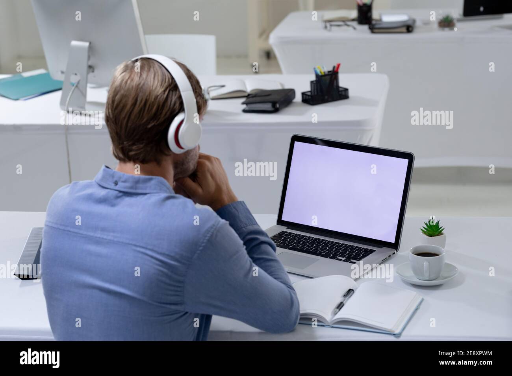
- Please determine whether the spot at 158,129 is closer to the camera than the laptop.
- Yes.
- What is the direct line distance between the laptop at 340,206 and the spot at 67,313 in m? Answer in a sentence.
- The distance separating the laptop at 340,206 and the spot at 67,313 is roughly 0.82 m.
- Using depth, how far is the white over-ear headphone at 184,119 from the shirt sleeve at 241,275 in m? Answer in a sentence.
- The distance of the white over-ear headphone at 184,119 from the shirt sleeve at 241,275 is about 0.34 m.
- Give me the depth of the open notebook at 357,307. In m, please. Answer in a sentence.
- From the lens, the open notebook at 357,307 is about 2.06 m away.
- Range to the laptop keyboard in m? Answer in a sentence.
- The laptop keyboard lies at roughly 2.37 m from the camera.
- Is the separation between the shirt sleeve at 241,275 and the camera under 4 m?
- Yes.
